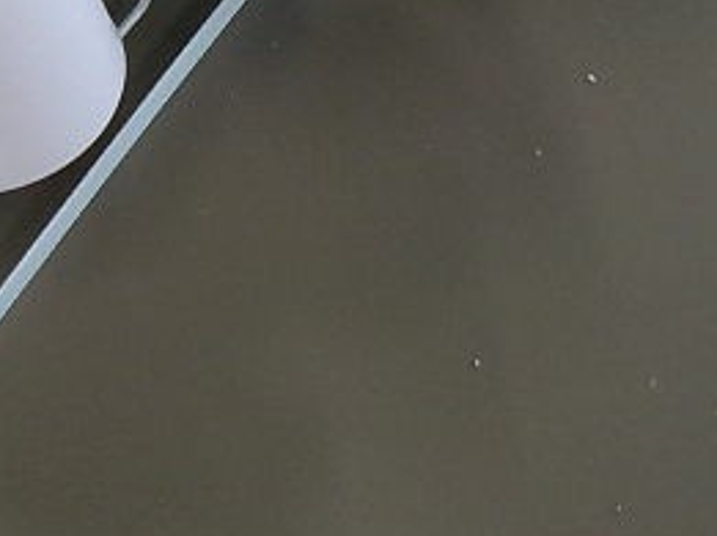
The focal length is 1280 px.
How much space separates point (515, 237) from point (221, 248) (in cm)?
10.1

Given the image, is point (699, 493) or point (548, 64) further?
point (548, 64)

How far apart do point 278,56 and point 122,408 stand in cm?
13.3

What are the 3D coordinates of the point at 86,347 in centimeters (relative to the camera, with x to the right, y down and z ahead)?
(-8.9, 2.6, 44.1)

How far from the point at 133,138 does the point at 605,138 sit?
0.17m

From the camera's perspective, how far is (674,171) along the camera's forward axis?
44.4cm

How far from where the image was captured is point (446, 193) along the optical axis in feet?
1.46

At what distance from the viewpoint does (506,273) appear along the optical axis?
0.44 m

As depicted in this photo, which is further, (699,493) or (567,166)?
(567,166)

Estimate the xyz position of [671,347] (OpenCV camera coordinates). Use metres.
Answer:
(0.106, 0.027, 0.430)

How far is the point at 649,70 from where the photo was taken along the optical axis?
17.83 inches

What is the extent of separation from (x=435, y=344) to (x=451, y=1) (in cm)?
12.7

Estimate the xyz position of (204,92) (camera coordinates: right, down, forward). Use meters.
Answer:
(-0.054, -0.063, 0.460)

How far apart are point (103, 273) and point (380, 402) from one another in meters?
0.10

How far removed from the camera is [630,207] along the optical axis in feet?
1.45

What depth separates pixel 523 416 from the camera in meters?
0.43

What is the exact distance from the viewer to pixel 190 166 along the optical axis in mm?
453

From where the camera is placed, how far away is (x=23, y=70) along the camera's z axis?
32.9 centimetres

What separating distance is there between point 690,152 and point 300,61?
0.471 feet

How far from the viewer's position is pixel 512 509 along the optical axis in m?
0.42
